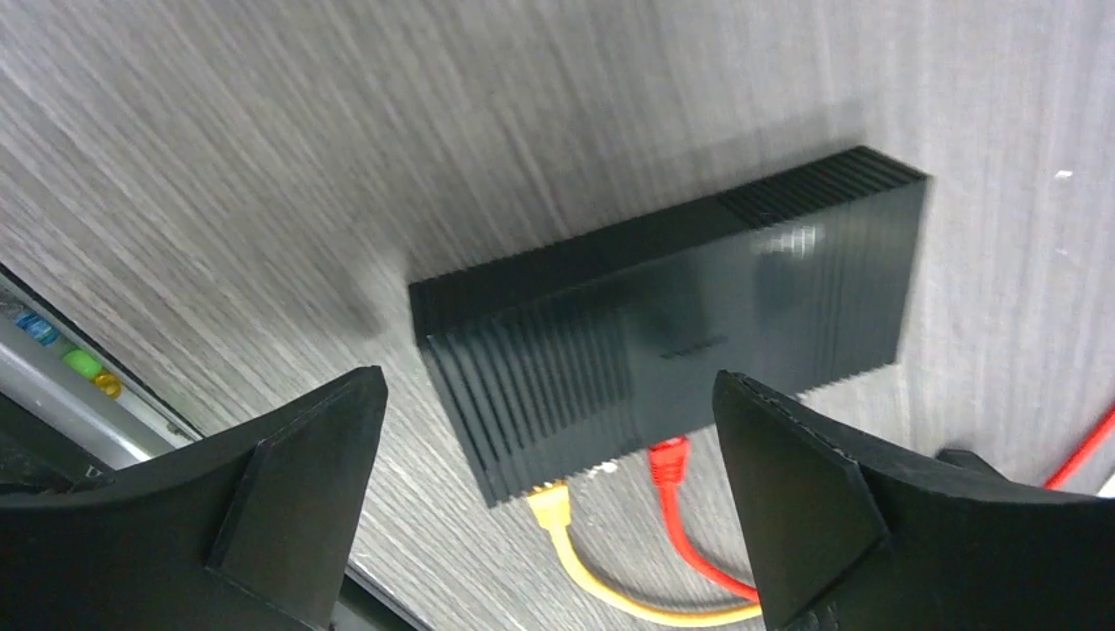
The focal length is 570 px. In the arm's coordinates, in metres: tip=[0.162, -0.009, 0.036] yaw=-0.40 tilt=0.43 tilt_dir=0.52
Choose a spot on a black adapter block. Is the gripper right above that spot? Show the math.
Black adapter block: at (579, 335)
Spot straight below the gripper: (544, 384)
Gap right in the picture: about 0.009 m
Gap up in the picture: about 0.012 m
Picture right, in the arm's axes = (cos(yaw), sin(yaw)) = (cos(-0.40), sin(-0.40)) = (0.921, -0.389)
Picture up, in the arm's axes = (-sin(yaw), cos(yaw)) = (0.389, 0.921)
Move = gap right * picture right + gap up * picture up = 0.009 * (0.921, -0.389) + 0.012 * (0.389, 0.921) = (0.013, 0.008) m
Goal = tip + move = (0.162, -0.009) + (0.013, 0.008) = (0.175, -0.001) m
Distance to move = sqrt(0.013^2 + 0.008^2) = 0.015 m
Lined up (within 0.02 m)? 0.015 < 0.02, so yes
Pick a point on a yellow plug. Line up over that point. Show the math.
Yellow plug: at (547, 500)
Spot straight below the gripper: (544, 384)
Gap right in the picture: about 0.003 m
Gap up in the picture: about -0.055 m
Picture right, in the arm's axes = (cos(yaw), sin(yaw)) = (cos(-0.40), sin(-0.40)) = (0.921, -0.389)
Picture up, in the arm's axes = (-sin(yaw), cos(yaw)) = (0.389, 0.921)
Move = gap right * picture right + gap up * picture up = 0.003 * (0.921, -0.389) + (-0.055) * (0.389, 0.921) = (-0.019, -0.052) m
Goal = tip + move = (0.162, -0.009) + (-0.019, -0.052) = (0.143, -0.061) m
Distance to move = sqrt((-0.019)^2 + (-0.052)^2) = 0.055 m
Lined up to begin with (within 0.02 m)? 0.055 >= 0.02, so no
